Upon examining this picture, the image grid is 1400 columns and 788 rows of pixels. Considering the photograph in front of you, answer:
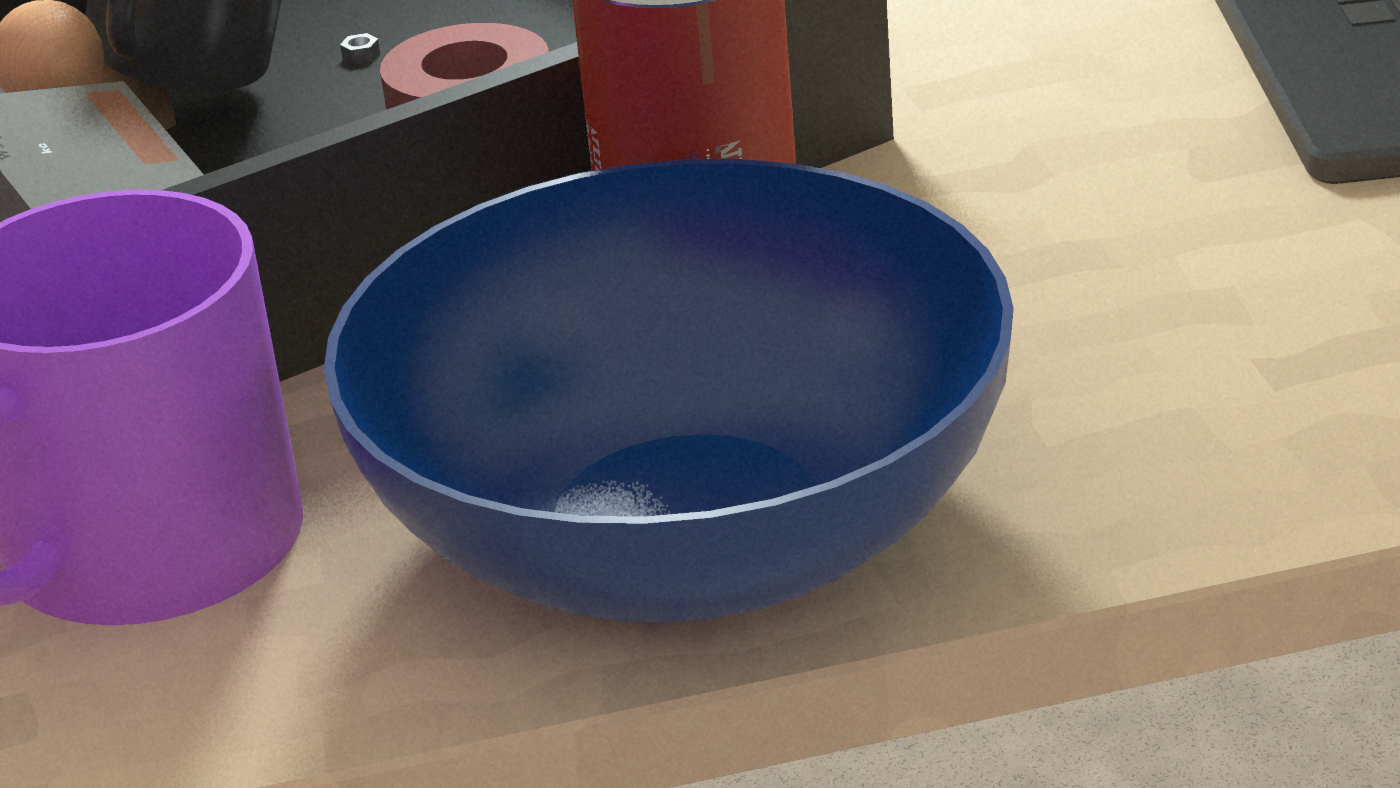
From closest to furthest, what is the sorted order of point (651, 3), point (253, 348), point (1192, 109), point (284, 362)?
point (253, 348) < point (651, 3) < point (284, 362) < point (1192, 109)

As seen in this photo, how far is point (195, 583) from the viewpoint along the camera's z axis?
32.58 inches

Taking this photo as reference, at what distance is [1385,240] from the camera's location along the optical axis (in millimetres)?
952

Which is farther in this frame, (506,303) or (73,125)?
(73,125)

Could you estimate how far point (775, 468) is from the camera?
86.2 cm

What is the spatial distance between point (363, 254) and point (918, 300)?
0.610 feet

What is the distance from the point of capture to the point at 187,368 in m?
0.796

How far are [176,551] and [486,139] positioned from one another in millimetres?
191

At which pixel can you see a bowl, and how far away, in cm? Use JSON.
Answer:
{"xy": [673, 382], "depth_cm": 89.5}

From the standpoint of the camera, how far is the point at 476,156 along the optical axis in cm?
94.0

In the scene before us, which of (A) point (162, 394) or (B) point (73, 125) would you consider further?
(B) point (73, 125)

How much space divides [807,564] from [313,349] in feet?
0.797

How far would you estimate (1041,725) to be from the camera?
5.966ft

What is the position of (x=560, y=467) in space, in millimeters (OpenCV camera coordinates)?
(-42, 22, 870)

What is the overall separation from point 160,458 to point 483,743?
123 millimetres

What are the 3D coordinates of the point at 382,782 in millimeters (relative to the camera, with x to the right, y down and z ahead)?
(-84, 103, 770)

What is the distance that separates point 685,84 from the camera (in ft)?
2.908

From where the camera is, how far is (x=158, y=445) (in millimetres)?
801
